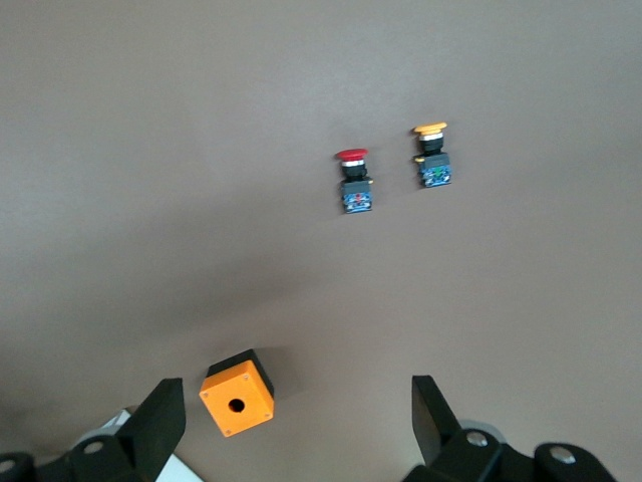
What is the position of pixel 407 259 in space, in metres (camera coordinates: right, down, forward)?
(0.118, 0.024, 0.543)

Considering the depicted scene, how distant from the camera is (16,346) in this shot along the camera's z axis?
0.532m

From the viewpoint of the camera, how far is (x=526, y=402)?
2.031 ft

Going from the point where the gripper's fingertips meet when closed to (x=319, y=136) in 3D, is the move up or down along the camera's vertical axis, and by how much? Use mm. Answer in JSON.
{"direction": "up", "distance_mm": 195}

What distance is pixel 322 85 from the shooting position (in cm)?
47.8

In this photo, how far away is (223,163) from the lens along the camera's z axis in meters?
0.493

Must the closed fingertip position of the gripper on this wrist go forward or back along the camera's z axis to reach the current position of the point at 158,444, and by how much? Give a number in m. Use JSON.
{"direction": "back", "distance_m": 0.035}

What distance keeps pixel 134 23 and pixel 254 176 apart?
0.220m

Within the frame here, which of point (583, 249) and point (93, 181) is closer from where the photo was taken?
point (93, 181)

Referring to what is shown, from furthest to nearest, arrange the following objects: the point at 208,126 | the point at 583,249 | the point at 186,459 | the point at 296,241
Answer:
the point at 186,459, the point at 583,249, the point at 296,241, the point at 208,126

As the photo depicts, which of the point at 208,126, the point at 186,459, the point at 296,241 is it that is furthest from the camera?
the point at 186,459

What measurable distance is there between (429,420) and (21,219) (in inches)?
22.24

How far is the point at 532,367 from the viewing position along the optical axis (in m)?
0.603

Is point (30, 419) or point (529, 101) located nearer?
point (529, 101)

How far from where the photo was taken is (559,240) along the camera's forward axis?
553 mm

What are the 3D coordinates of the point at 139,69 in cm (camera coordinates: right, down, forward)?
(-21.9, -20.6, 45.9)

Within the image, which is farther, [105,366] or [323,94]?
[105,366]

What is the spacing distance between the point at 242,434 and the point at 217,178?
0.390 m

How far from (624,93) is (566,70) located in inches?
3.51

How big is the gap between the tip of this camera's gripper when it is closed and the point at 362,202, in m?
0.351

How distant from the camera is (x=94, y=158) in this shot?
1.574ft

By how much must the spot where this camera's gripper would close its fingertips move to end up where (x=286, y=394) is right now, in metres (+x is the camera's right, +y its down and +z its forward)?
(-0.045, 0.168, 0.419)

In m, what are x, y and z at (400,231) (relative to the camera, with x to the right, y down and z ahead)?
(0.106, -0.015, 0.533)

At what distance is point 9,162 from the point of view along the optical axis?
18.63 inches

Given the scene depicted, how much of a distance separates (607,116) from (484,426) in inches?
19.39

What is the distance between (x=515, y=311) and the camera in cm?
57.7

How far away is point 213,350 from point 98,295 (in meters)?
0.172
